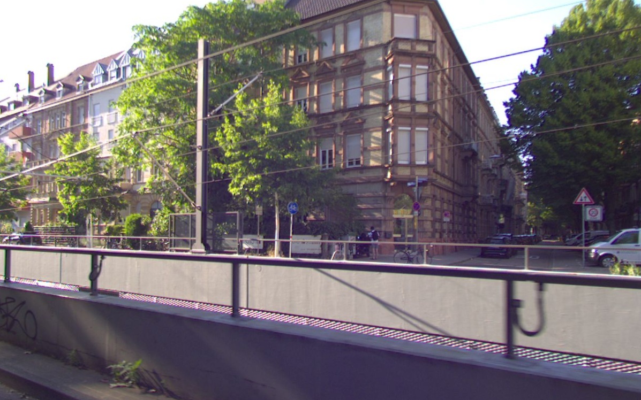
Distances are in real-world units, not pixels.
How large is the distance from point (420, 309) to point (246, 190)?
15.3 meters

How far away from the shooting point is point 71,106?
54579mm

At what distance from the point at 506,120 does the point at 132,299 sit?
34.1 metres

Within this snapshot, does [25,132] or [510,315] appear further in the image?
[25,132]

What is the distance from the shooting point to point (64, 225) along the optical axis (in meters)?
51.6

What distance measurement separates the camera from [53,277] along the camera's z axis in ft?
66.0

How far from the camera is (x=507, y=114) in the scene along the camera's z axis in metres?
43.5

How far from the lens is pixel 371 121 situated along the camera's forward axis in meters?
34.1

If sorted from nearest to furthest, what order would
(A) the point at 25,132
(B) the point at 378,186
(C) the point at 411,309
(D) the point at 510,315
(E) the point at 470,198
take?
(D) the point at 510,315, (C) the point at 411,309, (B) the point at 378,186, (E) the point at 470,198, (A) the point at 25,132

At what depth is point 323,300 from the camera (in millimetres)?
12845

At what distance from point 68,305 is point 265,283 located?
10.1 m

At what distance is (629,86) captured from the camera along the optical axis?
3872 cm

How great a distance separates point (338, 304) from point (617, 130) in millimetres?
36070

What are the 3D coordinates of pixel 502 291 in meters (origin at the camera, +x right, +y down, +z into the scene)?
(3.41, 1.69, 10.58)

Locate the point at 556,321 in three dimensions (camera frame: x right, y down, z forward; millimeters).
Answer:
(4158, 2117, 10055)

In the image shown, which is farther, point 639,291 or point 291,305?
point 291,305

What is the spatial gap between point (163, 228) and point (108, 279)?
1880 centimetres

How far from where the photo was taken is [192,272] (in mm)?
15510

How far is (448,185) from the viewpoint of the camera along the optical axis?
4177 cm

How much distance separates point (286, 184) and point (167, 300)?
984 centimetres

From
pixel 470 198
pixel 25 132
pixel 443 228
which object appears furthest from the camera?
pixel 25 132

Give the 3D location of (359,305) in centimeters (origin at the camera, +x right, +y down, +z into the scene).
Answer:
(86, 233, 1226)

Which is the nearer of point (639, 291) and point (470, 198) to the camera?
point (639, 291)
